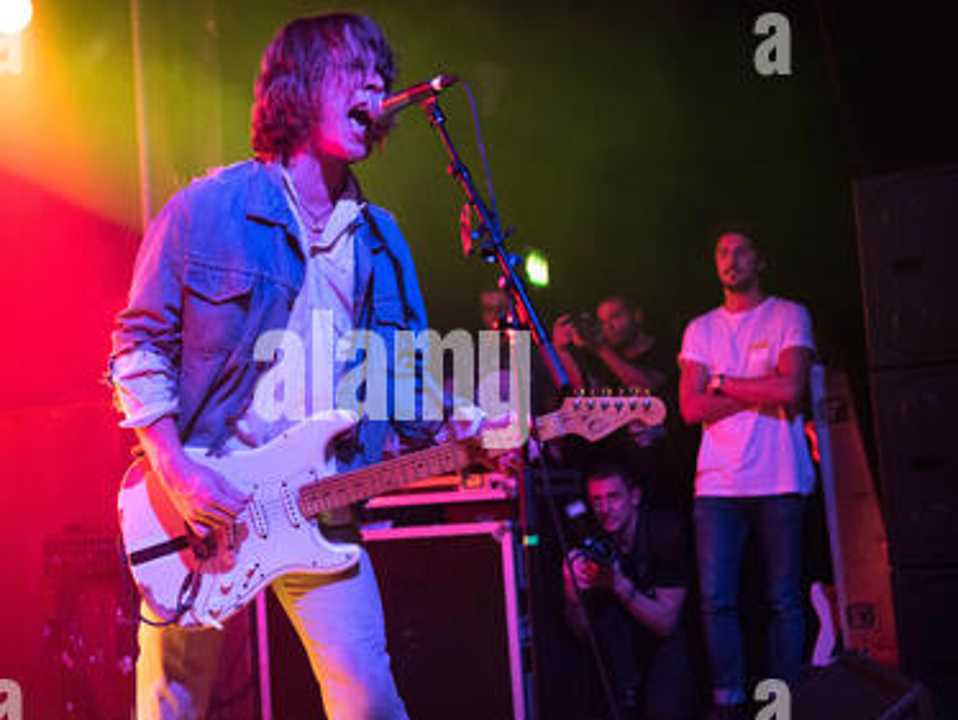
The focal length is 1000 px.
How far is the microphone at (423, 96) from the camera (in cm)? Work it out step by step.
Edge pixels: (381, 109), (459, 80)
Actual size across the line of sight ~ 21.8 cm
Size in pixels = sqrt((459 - 381)**2 + (109 - 80)**2) = 83 px
Distance from the camera = focal length * actual size / size in pixels = 1000 * 21.8 / 83 = 262.7 cm
